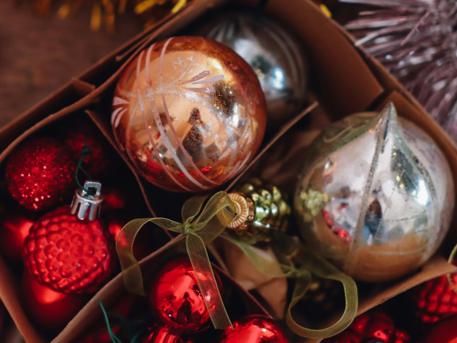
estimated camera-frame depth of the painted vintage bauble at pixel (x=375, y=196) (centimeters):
36.1
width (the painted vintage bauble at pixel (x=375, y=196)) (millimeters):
68
